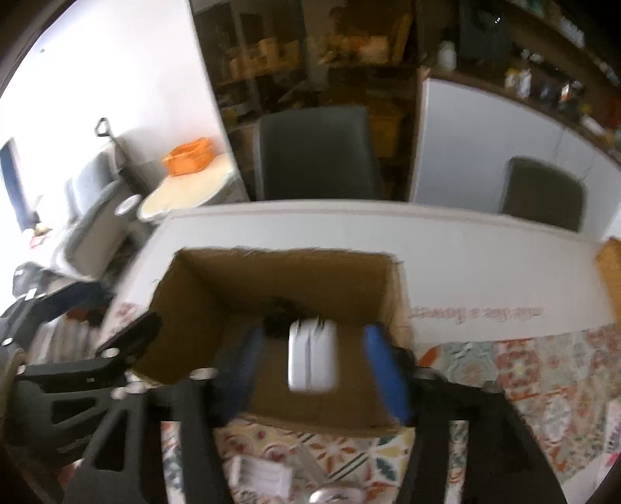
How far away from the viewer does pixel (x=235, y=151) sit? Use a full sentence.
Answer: Pixel (x=235, y=151) lies at roughly 102.6 cm from the camera.
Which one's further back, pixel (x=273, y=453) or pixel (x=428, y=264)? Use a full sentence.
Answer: In this photo, of pixel (x=273, y=453) and pixel (x=428, y=264), the more distant one is pixel (x=428, y=264).
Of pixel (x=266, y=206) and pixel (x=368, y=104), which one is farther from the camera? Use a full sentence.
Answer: Between pixel (x=368, y=104) and pixel (x=266, y=206), the one lying at greater depth is pixel (x=368, y=104).
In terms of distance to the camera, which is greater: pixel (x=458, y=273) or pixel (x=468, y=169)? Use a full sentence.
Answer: For pixel (x=458, y=273) versus pixel (x=468, y=169), the deeper object is pixel (x=468, y=169).
